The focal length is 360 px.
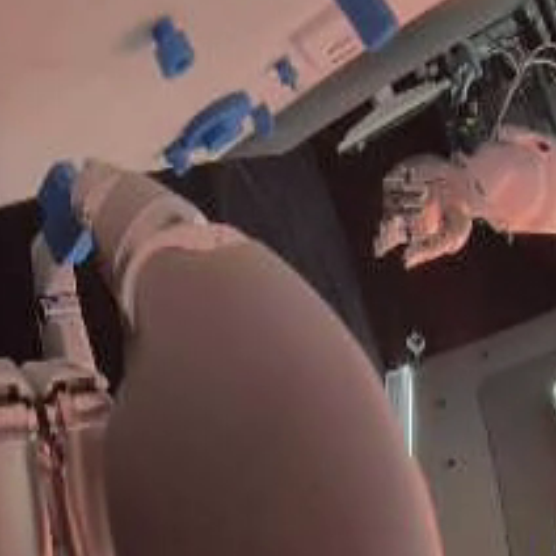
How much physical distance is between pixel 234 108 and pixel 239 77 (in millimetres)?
24

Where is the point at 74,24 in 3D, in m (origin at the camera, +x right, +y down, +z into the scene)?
(-0.053, -0.062, 0.083)

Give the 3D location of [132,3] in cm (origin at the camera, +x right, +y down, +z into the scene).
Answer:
(-3.9, -7.0, 9.3)

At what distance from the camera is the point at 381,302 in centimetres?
280.3

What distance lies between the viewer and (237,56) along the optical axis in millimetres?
205

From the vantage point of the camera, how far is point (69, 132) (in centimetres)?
15.5

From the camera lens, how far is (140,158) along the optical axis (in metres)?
0.264

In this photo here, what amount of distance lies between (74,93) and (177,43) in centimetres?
5.7

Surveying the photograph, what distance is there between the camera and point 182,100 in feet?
0.716

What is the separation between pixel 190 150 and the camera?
0.289 metres

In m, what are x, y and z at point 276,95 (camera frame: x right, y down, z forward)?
(0.006, -0.144, 0.346)

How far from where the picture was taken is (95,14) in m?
0.086

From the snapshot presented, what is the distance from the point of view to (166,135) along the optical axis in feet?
0.838

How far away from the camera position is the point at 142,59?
126 millimetres
